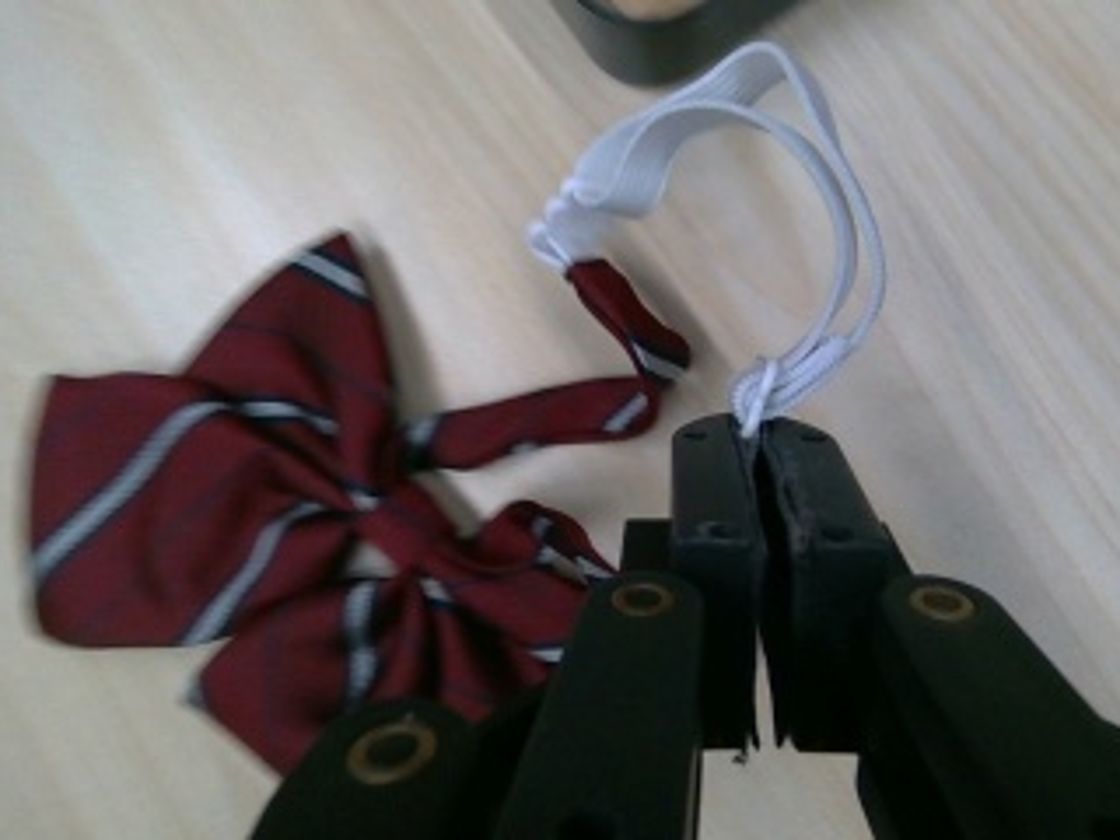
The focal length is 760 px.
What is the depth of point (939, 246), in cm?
17.8
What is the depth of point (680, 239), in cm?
17.9
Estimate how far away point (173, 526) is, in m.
0.167
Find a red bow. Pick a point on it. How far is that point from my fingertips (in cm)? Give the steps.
Where the fingertips would meet: at (731, 464), depth ≈ 11.2 cm
Red bow: at (222, 474), depth ≈ 16.7 cm
Ahead = object depth − fingertip depth = 16.7 − 11.2 = 5.5 cm
Right of the fingertips ≈ -10.8 cm
Down from the fingertips ≈ 0.5 cm
Total distance = √(ahead² + right² + down²) = √(5.5² + (-10.8)² + 0.5²) = 12.1 cm
